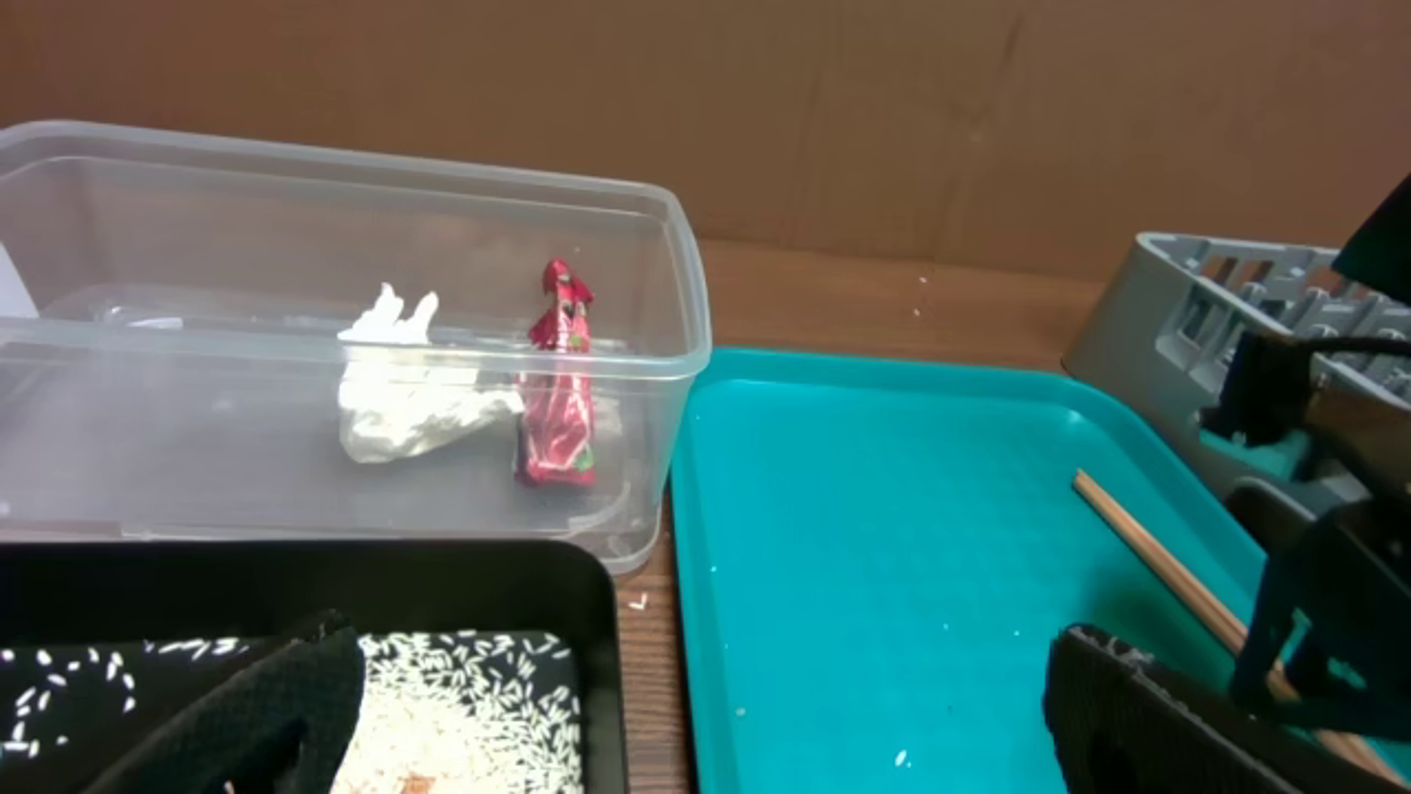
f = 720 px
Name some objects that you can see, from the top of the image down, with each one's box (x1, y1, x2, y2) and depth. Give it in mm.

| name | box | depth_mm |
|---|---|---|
| clear plastic container | [0, 124, 710, 571] | 388 |
| red candy wrapper | [516, 260, 595, 485] | 259 |
| white crumpled plastic | [337, 282, 525, 463] | 250 |
| turquoise tray | [672, 351, 1263, 794] | 332 |
| black tray | [0, 540, 628, 792] | 237 |

